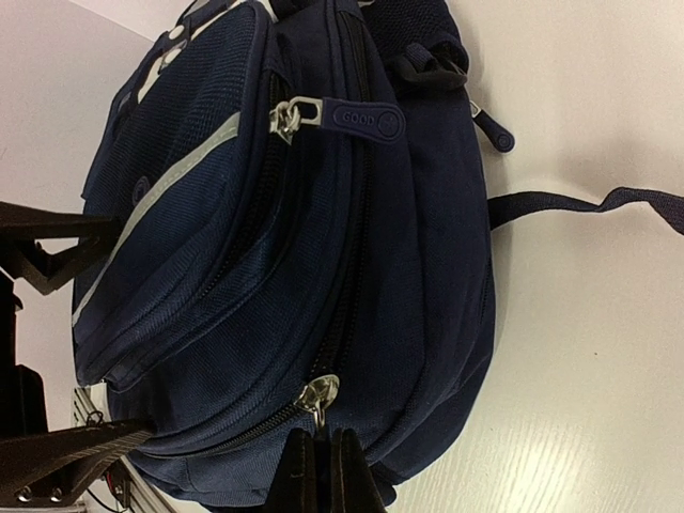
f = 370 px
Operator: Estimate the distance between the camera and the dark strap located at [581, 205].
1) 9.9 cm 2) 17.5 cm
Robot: 2
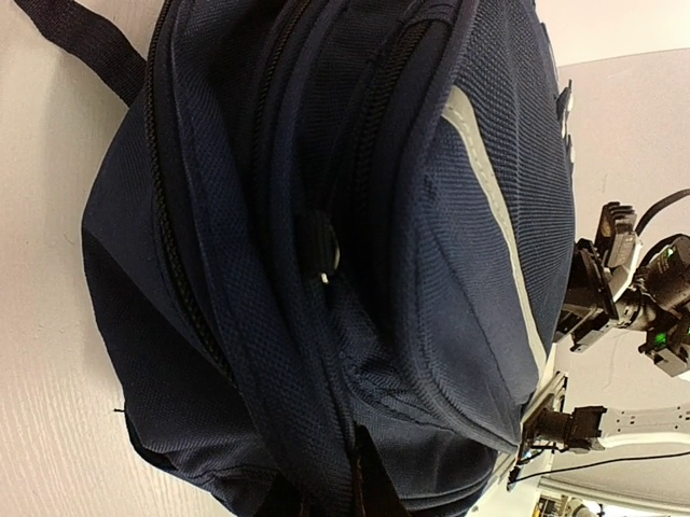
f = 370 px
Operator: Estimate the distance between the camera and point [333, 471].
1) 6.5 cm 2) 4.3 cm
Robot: 1
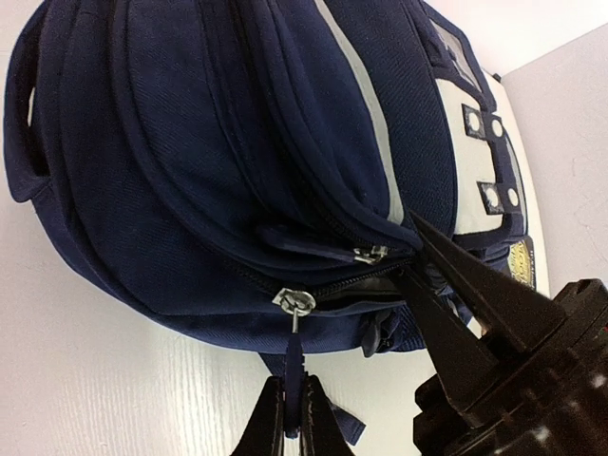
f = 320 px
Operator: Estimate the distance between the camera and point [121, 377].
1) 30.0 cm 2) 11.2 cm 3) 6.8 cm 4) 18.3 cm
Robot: 4
